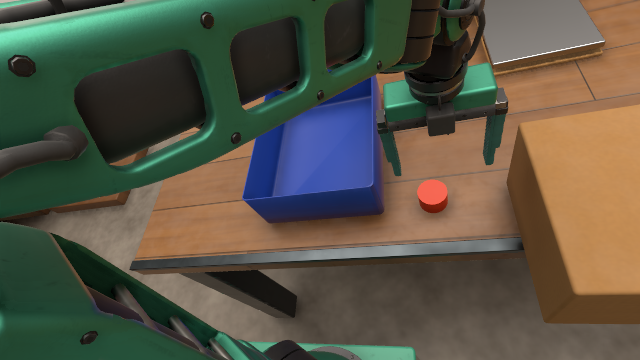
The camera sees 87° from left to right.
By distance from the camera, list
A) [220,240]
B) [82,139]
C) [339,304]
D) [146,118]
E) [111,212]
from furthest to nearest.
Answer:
[111,212]
[339,304]
[220,240]
[146,118]
[82,139]

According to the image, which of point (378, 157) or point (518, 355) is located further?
point (518, 355)

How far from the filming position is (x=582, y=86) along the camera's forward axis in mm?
713

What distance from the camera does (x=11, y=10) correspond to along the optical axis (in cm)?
12.6

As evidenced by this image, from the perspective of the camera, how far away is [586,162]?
1.482ft

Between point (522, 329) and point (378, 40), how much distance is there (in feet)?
4.375

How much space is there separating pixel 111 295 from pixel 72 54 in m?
0.175

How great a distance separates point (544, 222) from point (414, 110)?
23.9cm

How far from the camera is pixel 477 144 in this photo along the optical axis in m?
0.723

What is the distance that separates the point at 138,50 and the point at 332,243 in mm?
633

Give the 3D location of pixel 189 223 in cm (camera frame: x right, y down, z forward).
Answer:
(-34.3, 11.4, 88.0)

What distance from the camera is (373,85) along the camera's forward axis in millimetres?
767

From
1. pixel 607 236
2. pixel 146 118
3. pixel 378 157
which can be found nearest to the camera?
pixel 146 118

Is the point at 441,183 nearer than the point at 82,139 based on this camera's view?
No

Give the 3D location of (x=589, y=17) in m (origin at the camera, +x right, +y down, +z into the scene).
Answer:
(0.612, -0.369, 0.761)

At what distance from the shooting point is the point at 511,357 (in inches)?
45.35

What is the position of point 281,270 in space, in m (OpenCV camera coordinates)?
(-0.186, 0.437, 1.617)

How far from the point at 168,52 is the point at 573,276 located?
18.36 inches

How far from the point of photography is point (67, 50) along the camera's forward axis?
9.8cm

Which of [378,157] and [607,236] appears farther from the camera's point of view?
[378,157]

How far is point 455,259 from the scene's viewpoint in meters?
0.645

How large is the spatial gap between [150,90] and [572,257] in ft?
1.549

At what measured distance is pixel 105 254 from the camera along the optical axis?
2.076 metres
